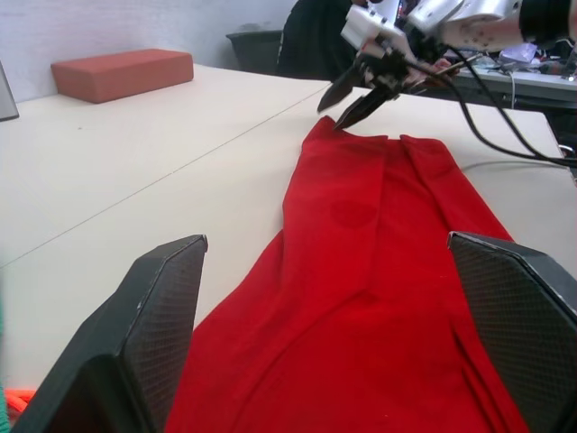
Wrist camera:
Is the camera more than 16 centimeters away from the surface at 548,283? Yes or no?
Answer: No
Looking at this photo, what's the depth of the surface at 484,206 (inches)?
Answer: 13.1 inches
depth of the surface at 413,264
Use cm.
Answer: 25.8 centimeters
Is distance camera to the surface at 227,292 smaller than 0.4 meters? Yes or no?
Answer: Yes
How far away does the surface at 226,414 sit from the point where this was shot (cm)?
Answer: 16.2 centimeters
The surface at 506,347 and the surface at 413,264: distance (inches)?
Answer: 7.5 inches
